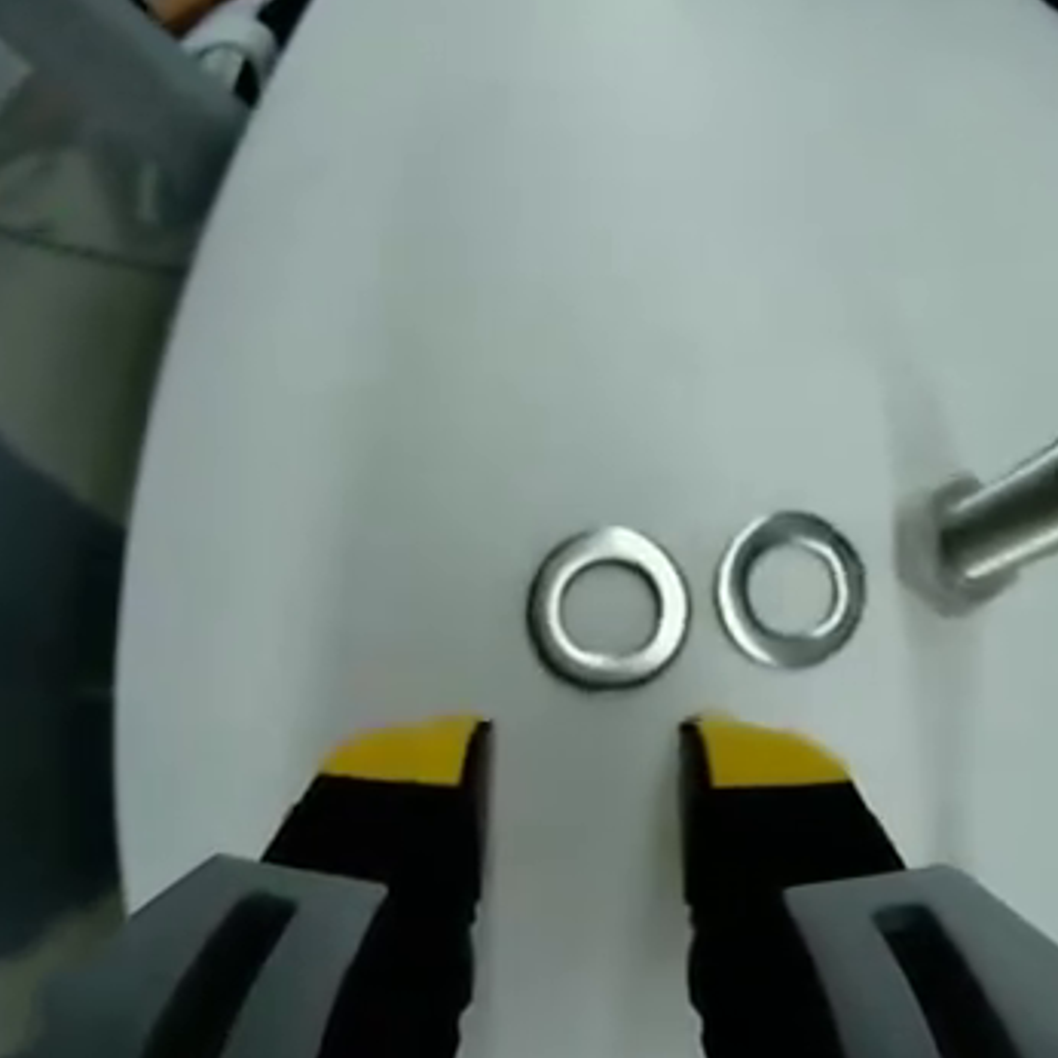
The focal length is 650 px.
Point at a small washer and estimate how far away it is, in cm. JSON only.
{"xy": [603, 548], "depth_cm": 13.9}
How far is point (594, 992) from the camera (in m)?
0.10
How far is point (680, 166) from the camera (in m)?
0.18
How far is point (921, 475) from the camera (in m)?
0.14
